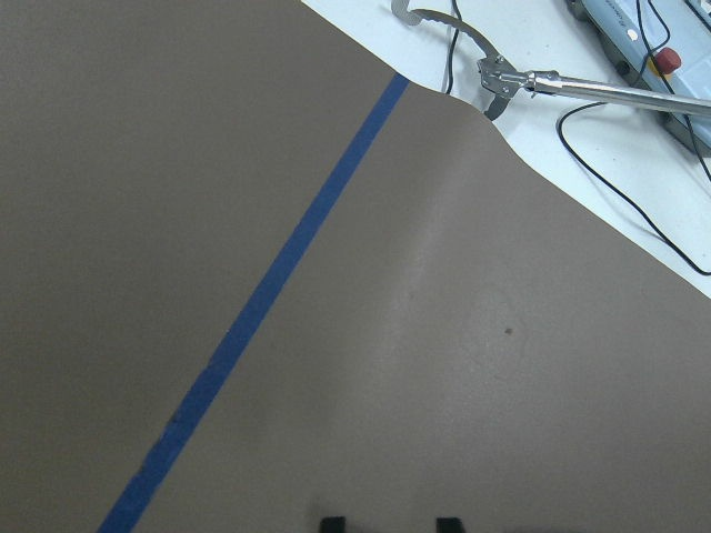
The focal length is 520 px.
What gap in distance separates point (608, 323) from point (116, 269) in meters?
0.271

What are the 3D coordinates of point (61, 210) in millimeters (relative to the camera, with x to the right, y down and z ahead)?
(-121, -24, 212)

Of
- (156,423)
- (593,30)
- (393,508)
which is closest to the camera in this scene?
(156,423)

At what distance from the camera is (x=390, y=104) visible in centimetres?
30.7

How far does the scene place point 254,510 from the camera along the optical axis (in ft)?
0.653

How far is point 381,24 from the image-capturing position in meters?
0.492

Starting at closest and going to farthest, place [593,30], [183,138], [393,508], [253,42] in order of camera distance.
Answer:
[393,508] → [183,138] → [253,42] → [593,30]

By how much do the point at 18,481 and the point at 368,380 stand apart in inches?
5.41

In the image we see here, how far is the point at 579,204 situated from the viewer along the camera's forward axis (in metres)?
0.340

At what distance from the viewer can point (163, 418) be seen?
7.83 inches

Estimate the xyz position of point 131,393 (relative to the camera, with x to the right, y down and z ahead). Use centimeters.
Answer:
(-8.6, 4.7, 19.7)

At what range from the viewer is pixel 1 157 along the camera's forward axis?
0.211 meters

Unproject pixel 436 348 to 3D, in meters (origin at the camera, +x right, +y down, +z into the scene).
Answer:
(0.040, 0.039, 0.258)

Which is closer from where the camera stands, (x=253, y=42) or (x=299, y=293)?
(x=299, y=293)

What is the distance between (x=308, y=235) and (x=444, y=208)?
0.087 m

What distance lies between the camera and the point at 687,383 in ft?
1.045

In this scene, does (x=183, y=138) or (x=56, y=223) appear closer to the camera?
(x=56, y=223)

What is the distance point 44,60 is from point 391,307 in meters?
0.197

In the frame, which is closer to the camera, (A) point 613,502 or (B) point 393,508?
(B) point 393,508

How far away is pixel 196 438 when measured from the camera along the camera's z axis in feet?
0.658

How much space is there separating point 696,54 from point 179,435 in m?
0.754

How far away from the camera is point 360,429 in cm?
22.7

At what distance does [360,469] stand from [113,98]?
0.202 metres
